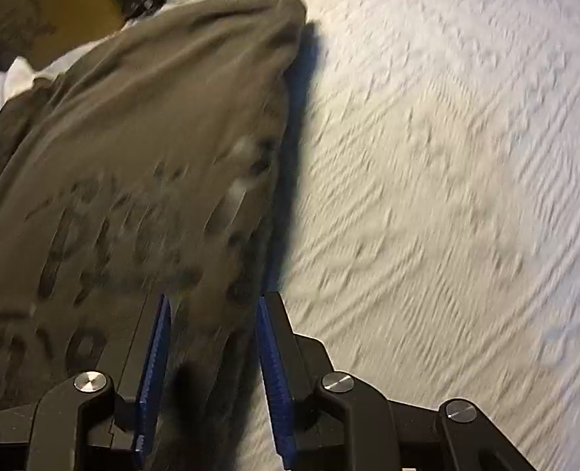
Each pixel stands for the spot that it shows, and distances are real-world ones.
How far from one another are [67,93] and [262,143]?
186 mm

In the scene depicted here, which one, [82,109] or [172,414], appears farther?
[82,109]

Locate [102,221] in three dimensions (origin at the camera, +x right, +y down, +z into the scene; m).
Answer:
(-0.087, -0.006, 0.178)

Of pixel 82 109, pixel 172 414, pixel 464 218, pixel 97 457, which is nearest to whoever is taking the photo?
pixel 97 457

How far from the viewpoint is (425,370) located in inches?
4.89

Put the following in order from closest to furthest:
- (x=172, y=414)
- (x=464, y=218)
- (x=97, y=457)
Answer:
(x=97, y=457) → (x=172, y=414) → (x=464, y=218)

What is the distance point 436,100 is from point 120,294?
0.164m

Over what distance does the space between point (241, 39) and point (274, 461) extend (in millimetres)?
207

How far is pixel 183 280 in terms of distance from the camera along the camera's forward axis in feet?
0.490

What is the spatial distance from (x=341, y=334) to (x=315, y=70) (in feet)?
0.488

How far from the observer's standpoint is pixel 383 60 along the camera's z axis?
20.6cm

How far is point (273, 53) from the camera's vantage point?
197 mm

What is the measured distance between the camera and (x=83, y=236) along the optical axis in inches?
6.97

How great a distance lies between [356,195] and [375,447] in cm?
11.6

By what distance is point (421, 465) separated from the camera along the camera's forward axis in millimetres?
74

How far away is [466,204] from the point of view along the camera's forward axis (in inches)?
5.84

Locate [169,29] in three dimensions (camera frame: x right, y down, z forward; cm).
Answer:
(-7.4, -13.3, 23.4)

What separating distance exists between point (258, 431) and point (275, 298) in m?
0.049

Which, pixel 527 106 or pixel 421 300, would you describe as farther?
pixel 527 106

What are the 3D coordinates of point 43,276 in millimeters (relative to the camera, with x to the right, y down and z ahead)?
(-117, 22, 172)

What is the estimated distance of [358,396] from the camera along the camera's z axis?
0.080 m

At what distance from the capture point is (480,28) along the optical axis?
0.636ft

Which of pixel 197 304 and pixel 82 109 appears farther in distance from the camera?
pixel 82 109
